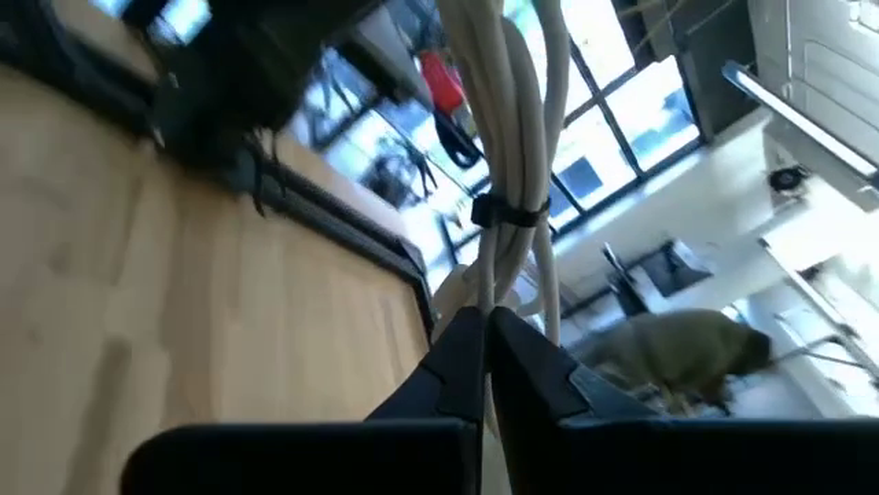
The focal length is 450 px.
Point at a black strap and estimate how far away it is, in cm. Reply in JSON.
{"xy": [492, 212], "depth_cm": 10.5}
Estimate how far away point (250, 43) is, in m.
0.416
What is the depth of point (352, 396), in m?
0.471
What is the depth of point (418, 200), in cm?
364.2
